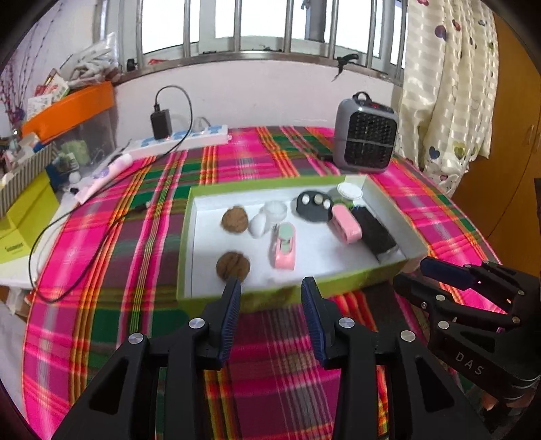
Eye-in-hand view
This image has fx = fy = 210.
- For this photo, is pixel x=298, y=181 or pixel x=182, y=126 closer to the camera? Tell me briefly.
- I'd say pixel x=298, y=181.
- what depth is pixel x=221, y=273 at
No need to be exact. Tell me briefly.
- It's 173 mm away.
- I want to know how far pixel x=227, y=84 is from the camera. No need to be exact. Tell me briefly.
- 458 mm or so.
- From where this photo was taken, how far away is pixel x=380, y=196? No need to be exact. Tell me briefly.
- Estimated at 245 mm.
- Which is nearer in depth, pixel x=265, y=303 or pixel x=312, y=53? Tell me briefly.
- Pixel x=265, y=303 is in front.
